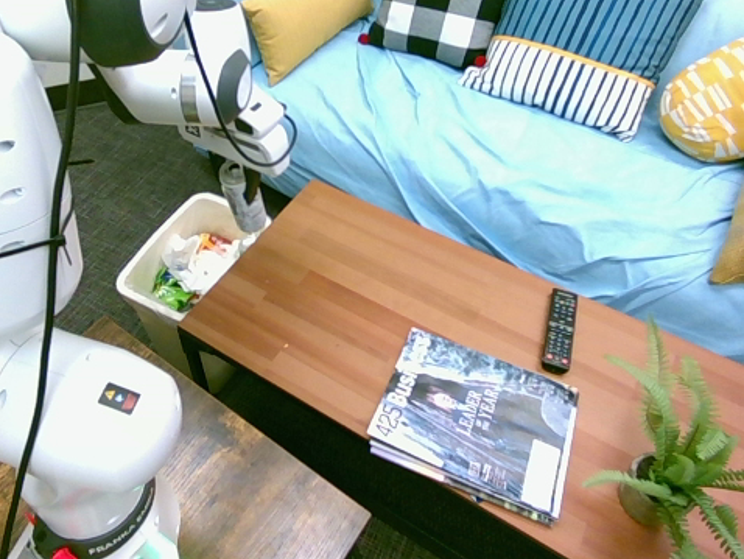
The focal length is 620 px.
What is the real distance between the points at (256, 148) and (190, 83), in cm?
19.1
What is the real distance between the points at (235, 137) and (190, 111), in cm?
16.9
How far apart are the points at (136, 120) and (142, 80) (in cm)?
5.9
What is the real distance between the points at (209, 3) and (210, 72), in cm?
10.9
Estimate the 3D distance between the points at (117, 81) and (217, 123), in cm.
13.4
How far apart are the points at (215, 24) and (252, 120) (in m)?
0.15
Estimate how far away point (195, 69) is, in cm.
76.0
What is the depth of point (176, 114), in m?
0.78
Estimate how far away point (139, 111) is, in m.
0.78
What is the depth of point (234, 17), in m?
0.80
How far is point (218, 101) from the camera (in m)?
0.76
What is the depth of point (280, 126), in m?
0.91
